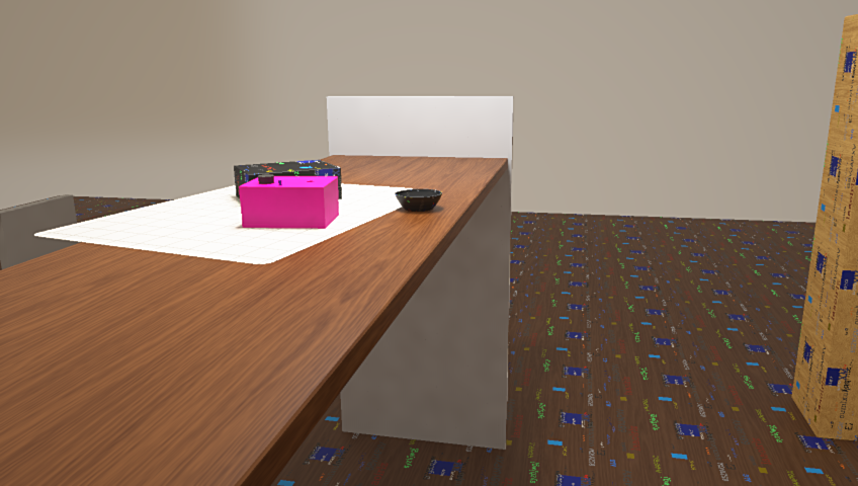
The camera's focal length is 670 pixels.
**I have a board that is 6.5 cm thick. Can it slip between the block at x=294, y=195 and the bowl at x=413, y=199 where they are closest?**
Yes.

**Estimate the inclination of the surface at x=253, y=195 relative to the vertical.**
Roughly 0 deg.

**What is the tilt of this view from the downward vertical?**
Roughly 75 deg.

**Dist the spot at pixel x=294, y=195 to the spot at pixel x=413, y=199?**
Roughly 21.2 cm.

